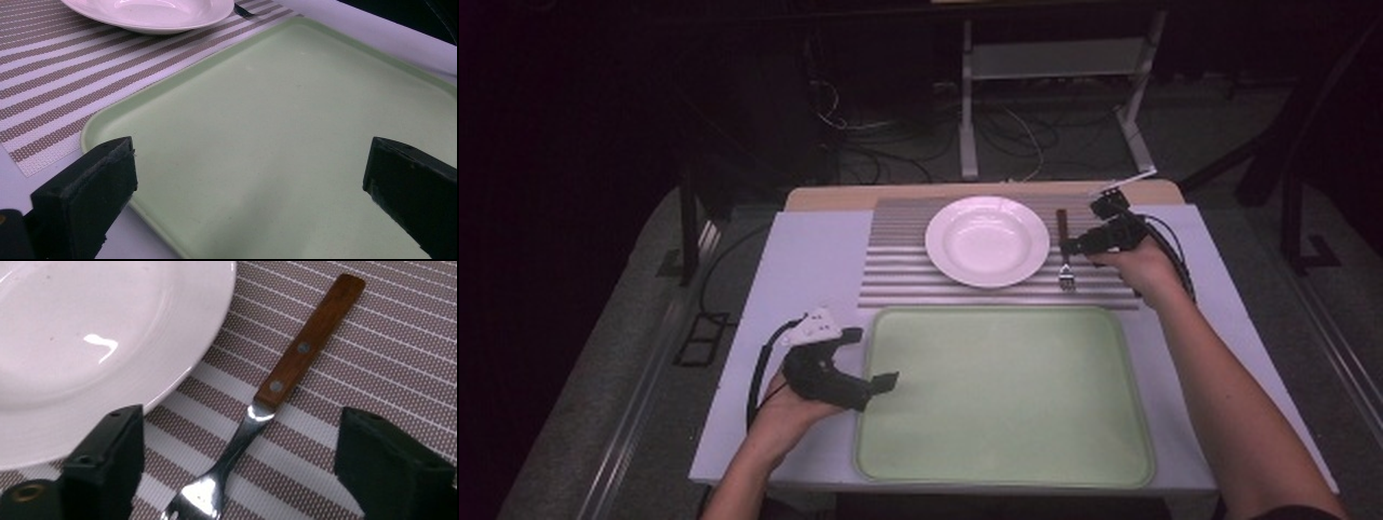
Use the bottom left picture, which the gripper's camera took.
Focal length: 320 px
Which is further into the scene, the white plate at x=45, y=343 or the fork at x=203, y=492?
white plate

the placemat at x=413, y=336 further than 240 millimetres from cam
Nope

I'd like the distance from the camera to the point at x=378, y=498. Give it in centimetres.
8.4

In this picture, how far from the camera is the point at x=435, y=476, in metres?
0.070

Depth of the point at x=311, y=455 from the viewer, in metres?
0.159

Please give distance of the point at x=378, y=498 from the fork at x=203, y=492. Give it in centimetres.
8.7

